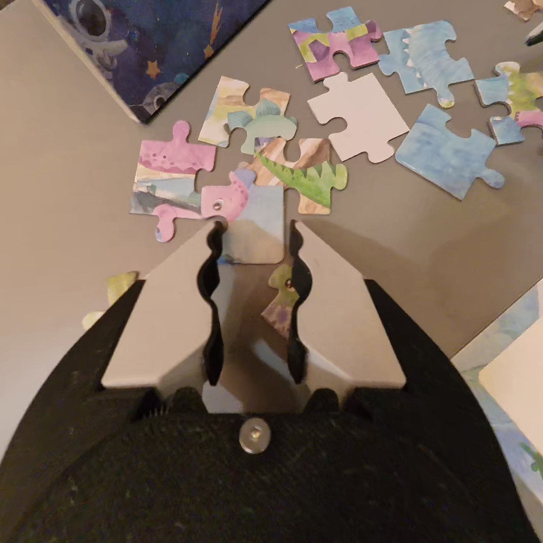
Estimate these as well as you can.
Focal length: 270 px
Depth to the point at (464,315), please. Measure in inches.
5.9 in or so.

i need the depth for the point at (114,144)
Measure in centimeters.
15.3 cm, roughly.

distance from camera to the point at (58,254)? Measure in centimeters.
About 14.5 cm from the camera.

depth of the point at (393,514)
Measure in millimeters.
Estimated at 45 mm.

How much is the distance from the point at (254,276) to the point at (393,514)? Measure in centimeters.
They're about 11.4 cm apart.

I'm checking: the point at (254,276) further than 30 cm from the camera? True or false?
False.

